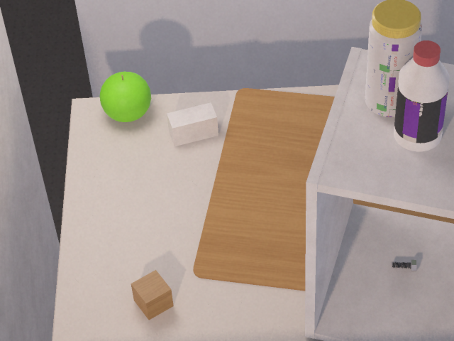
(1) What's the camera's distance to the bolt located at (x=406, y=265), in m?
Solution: ~1.68 meters
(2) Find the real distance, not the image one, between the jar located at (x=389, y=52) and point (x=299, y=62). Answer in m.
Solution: ~0.92 meters
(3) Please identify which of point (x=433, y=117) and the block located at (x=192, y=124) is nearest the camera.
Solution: point (x=433, y=117)
